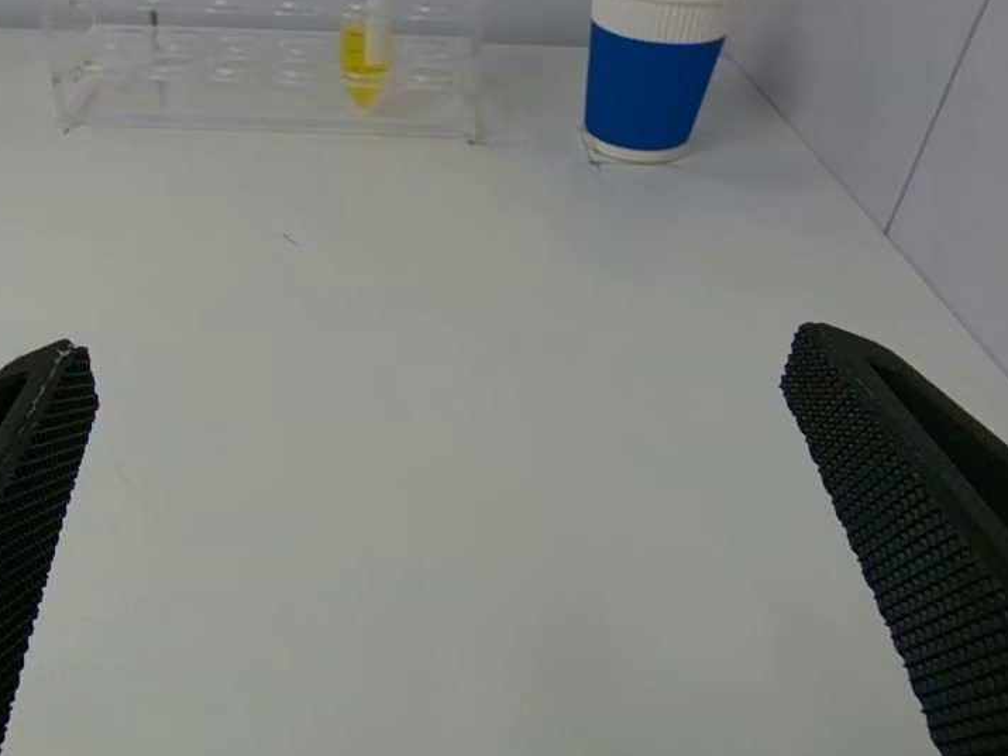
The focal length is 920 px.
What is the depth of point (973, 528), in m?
0.087
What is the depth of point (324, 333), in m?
0.373
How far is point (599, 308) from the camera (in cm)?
39.2
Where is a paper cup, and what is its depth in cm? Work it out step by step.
Position in the image: (660, 33)
Edges: (589, 55), (714, 64)
Size in pixels = √((714 - 589)² + (64 - 55)²) = 125 px
Physical size ≈ 6.3 cm
Depth = focal length × physical size / size in pixels = 920 × 6.3 / 125 = 46.4 cm
